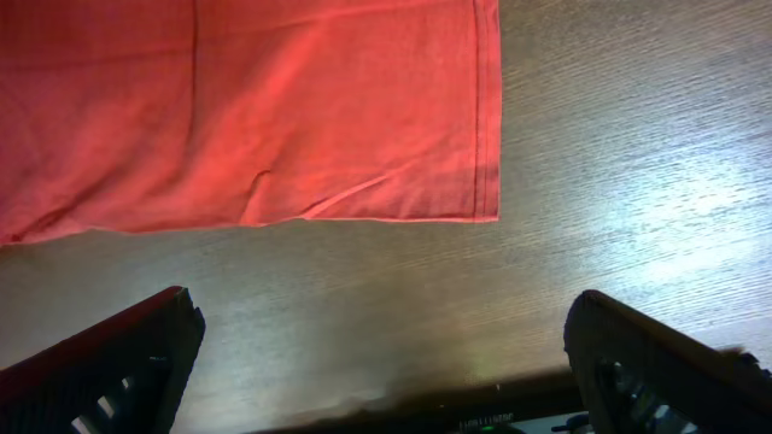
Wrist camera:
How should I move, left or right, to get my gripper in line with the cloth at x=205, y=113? Left.
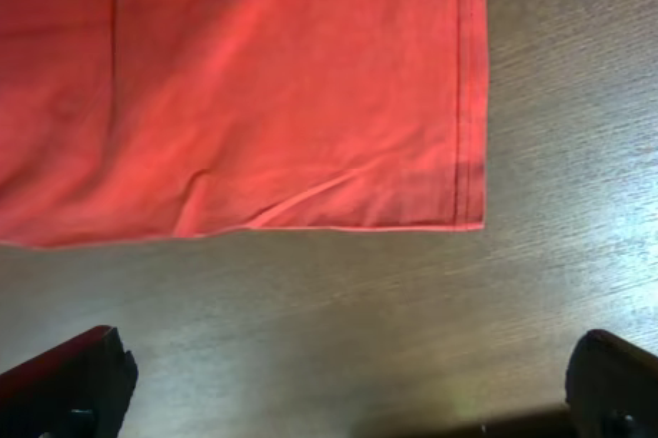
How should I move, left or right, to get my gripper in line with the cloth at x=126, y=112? Left.
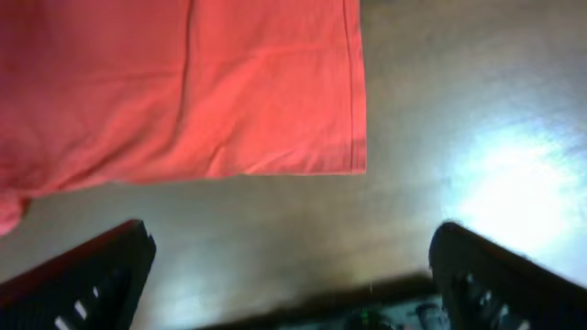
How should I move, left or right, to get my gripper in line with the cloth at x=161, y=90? Left.
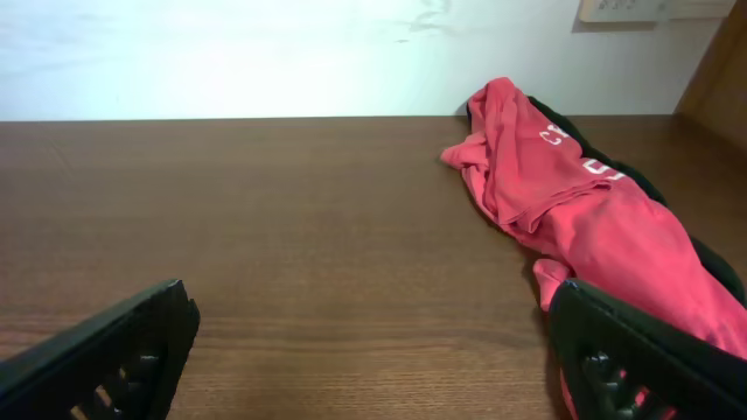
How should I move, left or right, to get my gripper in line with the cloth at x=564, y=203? Right.
